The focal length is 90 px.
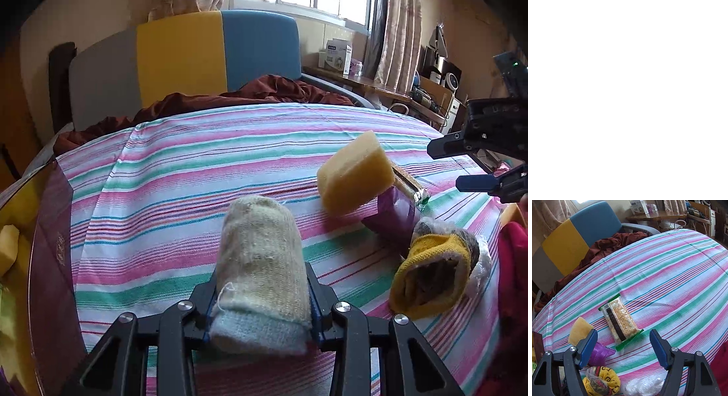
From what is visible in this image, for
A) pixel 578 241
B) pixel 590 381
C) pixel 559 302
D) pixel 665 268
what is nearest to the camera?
pixel 590 381

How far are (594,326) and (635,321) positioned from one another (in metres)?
0.102

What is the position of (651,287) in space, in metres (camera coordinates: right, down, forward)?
(0.051, -0.025, 0.219)

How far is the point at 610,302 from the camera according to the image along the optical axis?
0.673ft

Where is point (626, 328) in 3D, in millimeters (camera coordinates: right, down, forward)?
(-6, 55, 162)

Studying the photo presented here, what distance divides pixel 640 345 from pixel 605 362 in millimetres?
77

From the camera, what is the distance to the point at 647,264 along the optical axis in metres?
0.268

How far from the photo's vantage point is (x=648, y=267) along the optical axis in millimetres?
259

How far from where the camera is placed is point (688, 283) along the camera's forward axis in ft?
0.633

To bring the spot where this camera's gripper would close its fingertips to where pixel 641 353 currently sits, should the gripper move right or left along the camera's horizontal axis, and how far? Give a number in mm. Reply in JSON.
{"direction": "right", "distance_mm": 30}

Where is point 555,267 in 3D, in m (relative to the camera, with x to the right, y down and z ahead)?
(-0.737, -0.323, 0.668)

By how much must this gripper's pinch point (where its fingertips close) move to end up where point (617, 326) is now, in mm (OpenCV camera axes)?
(-15, 6, 43)

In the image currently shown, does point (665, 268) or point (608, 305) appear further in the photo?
point (665, 268)

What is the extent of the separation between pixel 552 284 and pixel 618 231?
2.875 ft

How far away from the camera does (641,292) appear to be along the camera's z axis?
0.220 m

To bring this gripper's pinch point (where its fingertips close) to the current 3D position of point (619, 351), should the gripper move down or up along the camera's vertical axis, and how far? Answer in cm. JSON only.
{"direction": "down", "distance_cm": 5.8}

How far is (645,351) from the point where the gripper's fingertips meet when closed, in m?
0.065

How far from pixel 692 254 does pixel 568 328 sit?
47.2cm

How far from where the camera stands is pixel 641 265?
273mm

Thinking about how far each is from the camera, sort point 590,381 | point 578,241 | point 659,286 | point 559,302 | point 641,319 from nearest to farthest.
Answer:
point 590,381 → point 641,319 → point 659,286 → point 559,302 → point 578,241

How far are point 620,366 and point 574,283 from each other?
35.8 centimetres

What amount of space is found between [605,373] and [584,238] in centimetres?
92.4

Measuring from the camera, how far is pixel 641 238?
1.498ft

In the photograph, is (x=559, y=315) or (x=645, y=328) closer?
(x=645, y=328)

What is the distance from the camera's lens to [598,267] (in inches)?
13.32

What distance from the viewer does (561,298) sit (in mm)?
326
